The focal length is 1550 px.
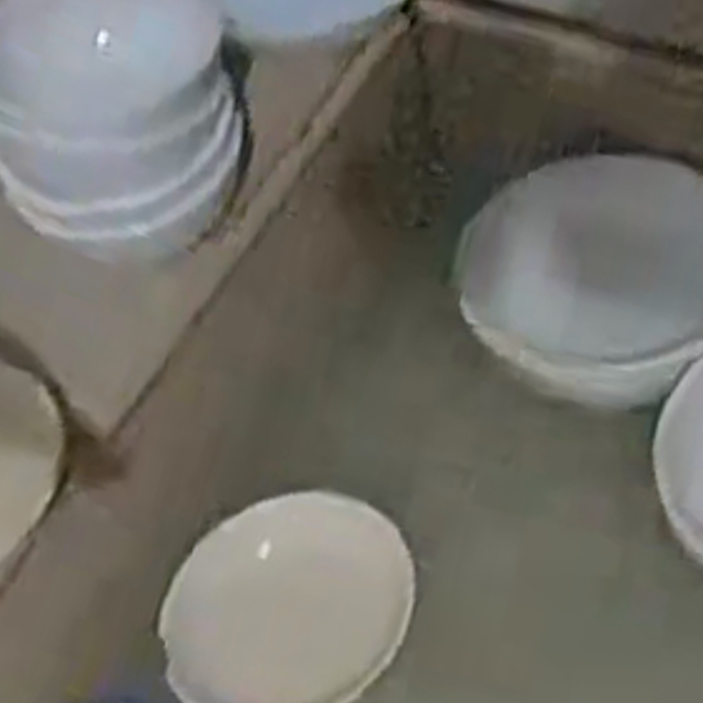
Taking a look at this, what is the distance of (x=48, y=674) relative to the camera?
73.8 cm

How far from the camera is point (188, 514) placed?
0.738 meters

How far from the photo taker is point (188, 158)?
25.75 inches

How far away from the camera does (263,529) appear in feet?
2.157

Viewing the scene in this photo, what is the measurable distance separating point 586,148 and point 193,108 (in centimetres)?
21.7

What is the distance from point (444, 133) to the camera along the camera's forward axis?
0.788m

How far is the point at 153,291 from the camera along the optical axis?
2.558 ft

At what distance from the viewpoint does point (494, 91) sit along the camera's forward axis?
782mm

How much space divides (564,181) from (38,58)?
27.0 centimetres

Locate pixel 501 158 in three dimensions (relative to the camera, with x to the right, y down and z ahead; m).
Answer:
(0.077, -0.099, 0.784)

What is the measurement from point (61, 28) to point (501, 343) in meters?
0.240

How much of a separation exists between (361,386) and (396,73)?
163mm

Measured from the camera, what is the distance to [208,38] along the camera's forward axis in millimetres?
702

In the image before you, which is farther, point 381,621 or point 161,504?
point 161,504

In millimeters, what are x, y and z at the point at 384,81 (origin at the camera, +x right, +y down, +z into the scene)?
(17, -138, 785)

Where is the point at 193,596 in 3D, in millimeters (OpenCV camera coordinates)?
(-63, 99, 646)

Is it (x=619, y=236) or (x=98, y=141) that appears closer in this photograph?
(x=98, y=141)

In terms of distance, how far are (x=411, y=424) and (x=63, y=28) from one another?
241 millimetres

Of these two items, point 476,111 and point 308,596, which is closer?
point 308,596

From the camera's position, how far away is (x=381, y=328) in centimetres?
75.3

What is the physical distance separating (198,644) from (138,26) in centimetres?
26.5
